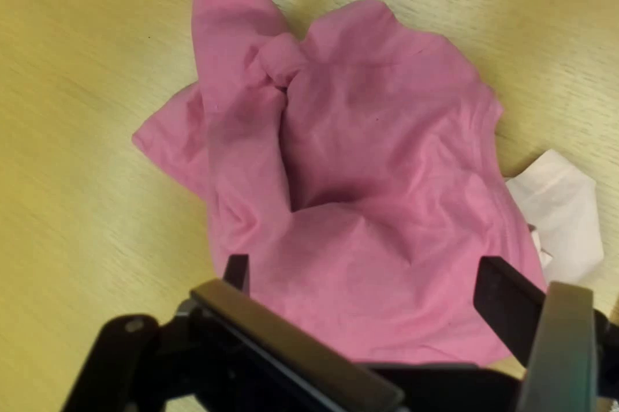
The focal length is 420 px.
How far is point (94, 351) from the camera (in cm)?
9.2
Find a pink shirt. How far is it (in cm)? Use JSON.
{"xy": [357, 243], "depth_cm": 25.9}
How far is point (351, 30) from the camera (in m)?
0.30
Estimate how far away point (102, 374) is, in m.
0.09
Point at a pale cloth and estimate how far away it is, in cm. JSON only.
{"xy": [565, 213], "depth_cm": 27.5}
